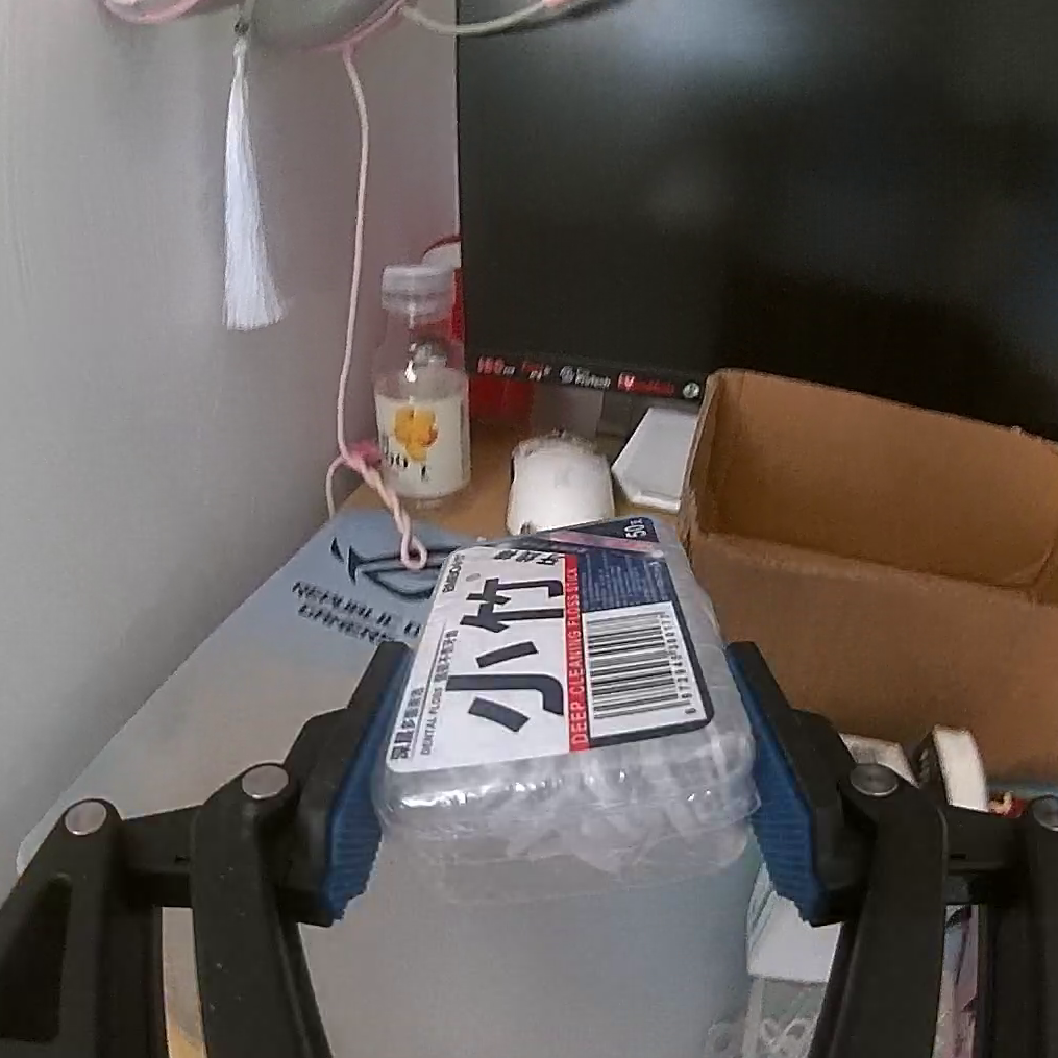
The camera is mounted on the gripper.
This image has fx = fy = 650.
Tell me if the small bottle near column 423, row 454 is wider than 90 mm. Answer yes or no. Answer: no
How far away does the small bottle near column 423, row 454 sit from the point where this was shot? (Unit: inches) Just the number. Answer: 14.2
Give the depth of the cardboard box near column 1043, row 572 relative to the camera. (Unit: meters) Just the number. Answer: 0.307
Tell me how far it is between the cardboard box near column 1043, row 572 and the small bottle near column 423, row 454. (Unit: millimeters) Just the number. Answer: 377
